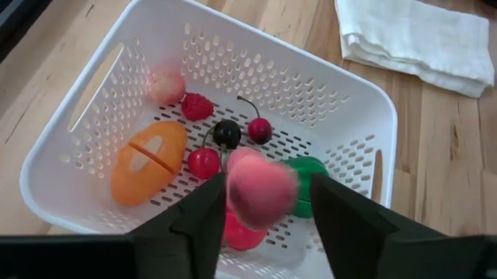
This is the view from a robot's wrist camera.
With the camera turning leftward, would whatever is at the centre of the current view leave the shot earlier or later than the pink fruit at (166,86)?
earlier
In standard pixel coordinates, does the pink fruit at (166,86) have a smaller x-coordinate than the small red cherry at (259,126)?
yes
